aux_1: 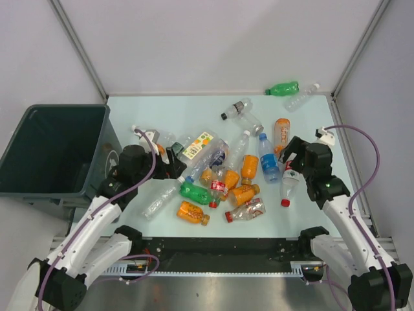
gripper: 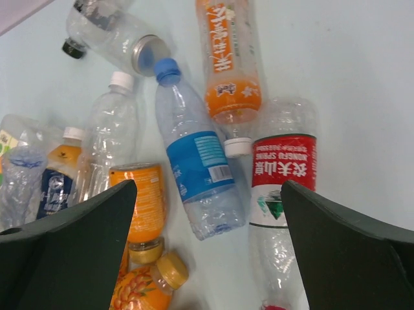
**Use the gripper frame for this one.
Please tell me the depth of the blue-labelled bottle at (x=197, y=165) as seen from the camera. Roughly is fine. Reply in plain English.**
The camera sees the blue-labelled bottle at (x=197, y=165) at a depth of 26 centimeters.

